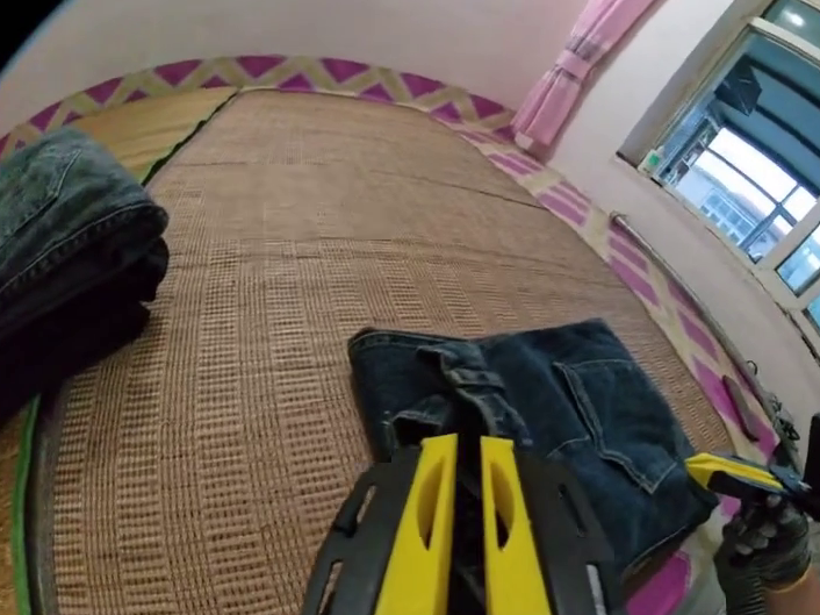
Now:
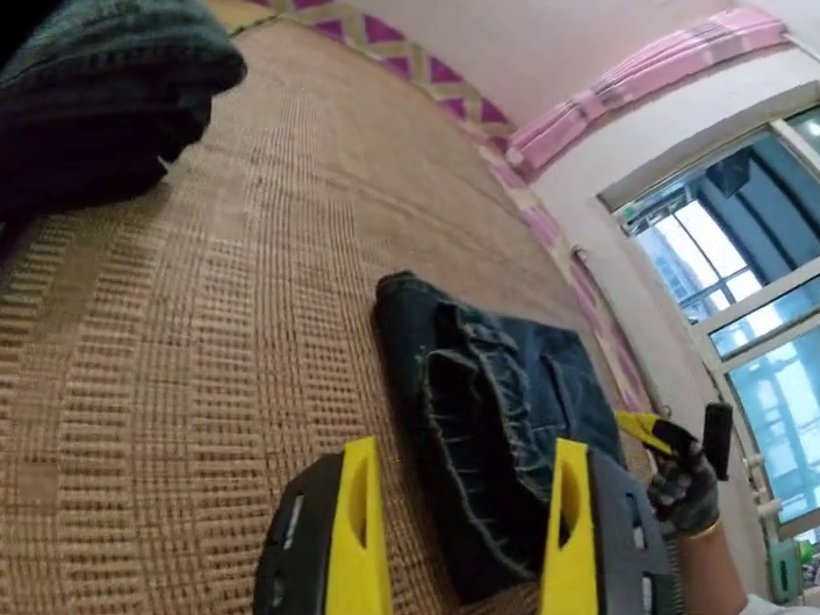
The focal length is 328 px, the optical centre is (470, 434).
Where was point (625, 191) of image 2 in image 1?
[642, 140]
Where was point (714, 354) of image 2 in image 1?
[786, 290]
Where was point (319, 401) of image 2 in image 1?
[304, 474]
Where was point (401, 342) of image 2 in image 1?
[368, 402]
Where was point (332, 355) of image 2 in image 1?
[314, 428]
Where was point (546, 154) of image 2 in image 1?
[552, 127]
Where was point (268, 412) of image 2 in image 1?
[260, 493]
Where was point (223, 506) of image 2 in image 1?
[232, 572]
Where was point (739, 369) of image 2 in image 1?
[818, 299]
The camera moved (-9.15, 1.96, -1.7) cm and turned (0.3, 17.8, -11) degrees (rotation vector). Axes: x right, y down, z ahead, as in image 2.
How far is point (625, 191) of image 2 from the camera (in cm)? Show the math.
Match in image 1: (642, 140)
Lens distortion: too large to triangulate
Depth: about 132.7 cm
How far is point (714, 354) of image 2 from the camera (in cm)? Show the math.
Match in image 1: (786, 290)
Lens distortion: too large to triangulate
Depth: about 122.8 cm
